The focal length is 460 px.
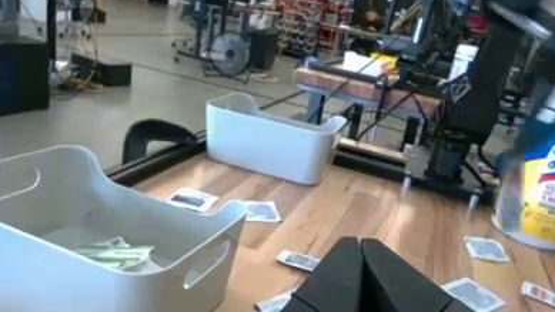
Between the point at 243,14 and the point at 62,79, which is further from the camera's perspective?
the point at 243,14

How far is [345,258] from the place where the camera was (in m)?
0.09

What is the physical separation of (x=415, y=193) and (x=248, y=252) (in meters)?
0.34

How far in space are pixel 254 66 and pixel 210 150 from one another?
4.09 meters

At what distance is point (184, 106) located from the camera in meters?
4.06

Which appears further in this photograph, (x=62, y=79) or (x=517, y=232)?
(x=62, y=79)

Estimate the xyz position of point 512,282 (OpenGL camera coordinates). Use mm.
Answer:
(260, -140, -479)

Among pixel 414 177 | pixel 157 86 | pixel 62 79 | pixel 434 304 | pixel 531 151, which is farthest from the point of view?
pixel 157 86

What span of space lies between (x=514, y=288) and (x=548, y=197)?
15.9 centimetres

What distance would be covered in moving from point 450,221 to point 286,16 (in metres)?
4.28

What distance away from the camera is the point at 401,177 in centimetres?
73.8

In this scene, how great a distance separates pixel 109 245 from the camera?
1.409ft

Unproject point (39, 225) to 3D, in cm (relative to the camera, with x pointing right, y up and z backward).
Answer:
(-20.9, -6.3, -42.5)

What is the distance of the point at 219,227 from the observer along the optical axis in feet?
1.28

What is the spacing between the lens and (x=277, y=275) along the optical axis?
1.417 ft

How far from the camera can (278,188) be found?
63.9cm

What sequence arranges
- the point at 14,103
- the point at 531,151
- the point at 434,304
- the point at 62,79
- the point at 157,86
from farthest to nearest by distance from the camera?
1. the point at 157,86
2. the point at 62,79
3. the point at 14,103
4. the point at 531,151
5. the point at 434,304

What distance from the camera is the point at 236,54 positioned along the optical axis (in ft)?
15.11

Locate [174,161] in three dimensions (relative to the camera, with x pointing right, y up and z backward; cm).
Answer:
(-14.1, -0.9, -66.1)

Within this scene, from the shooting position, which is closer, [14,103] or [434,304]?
[434,304]

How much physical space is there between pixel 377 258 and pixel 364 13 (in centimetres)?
451.3

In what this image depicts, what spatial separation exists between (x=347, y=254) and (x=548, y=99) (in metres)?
0.28

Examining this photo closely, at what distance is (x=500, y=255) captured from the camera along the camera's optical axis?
1.762 feet
